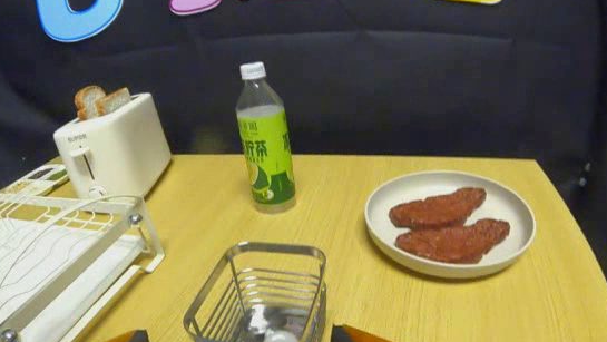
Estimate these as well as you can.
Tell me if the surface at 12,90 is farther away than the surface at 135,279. Yes
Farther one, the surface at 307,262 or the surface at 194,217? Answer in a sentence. I'd go with the surface at 194,217.
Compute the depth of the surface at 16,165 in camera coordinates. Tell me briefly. Somewhere near 89.8 cm.
